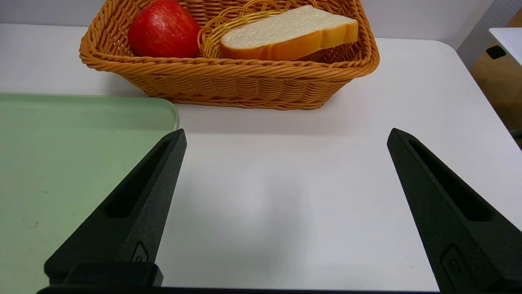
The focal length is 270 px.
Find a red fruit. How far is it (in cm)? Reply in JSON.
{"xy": [164, 29], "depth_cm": 28.2}
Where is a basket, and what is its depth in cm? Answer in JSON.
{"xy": [218, 82], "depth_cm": 27.9}
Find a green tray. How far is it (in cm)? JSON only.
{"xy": [76, 139], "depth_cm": 29.6}
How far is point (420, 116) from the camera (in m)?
0.347
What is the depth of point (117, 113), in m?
0.320
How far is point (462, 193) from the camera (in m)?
0.085
